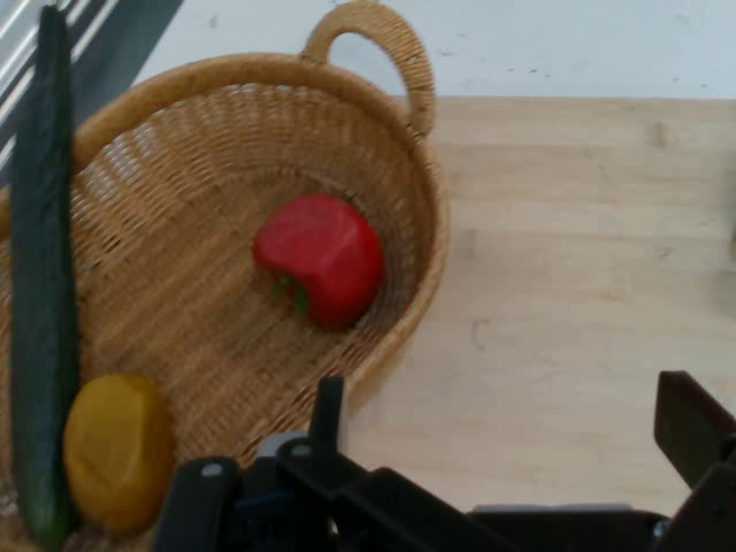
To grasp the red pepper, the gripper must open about 3 inches.
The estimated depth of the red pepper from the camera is 16 inches.
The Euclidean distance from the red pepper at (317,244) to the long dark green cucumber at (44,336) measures 7 inches.
